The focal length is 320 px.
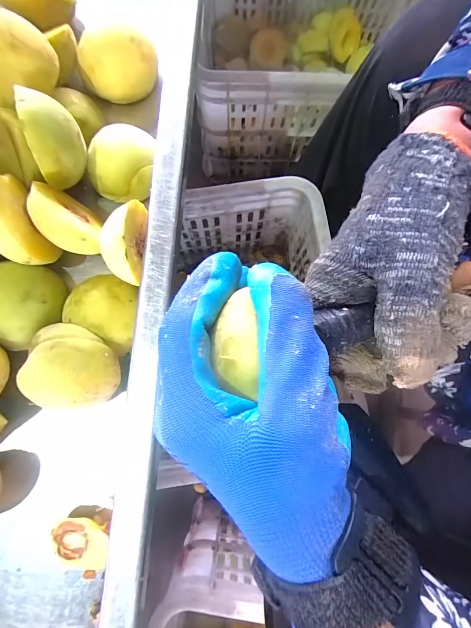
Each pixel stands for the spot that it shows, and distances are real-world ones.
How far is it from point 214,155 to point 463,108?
0.54 meters

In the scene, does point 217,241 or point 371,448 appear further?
point 217,241

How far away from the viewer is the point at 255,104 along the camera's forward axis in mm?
492

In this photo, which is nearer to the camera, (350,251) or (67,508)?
(350,251)

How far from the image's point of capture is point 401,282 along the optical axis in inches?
5.57

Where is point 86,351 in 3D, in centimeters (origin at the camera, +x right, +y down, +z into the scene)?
(-10.0, 2.5, 21.5)

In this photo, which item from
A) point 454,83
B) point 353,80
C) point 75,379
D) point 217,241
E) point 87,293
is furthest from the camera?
point 217,241

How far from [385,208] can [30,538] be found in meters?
0.32

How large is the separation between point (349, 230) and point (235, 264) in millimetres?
60

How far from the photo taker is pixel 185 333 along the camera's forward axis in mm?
127

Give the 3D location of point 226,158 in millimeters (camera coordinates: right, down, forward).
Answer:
(-17, -309, 630)

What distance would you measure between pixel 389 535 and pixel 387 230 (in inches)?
5.09

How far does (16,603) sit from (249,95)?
613 mm

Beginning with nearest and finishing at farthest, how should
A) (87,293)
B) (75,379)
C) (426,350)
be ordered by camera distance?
(426,350), (75,379), (87,293)

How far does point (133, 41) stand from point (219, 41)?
48.9 centimetres

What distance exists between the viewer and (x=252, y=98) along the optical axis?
1.584 ft

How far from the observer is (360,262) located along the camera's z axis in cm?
15.2

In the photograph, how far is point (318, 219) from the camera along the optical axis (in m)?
0.41

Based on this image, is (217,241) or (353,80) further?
(217,241)

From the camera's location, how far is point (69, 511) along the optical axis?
23.4 cm

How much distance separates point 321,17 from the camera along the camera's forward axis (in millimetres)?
604

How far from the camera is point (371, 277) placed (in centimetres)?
15.3

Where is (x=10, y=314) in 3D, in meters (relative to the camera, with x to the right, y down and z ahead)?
(-0.155, 0.000, 0.221)
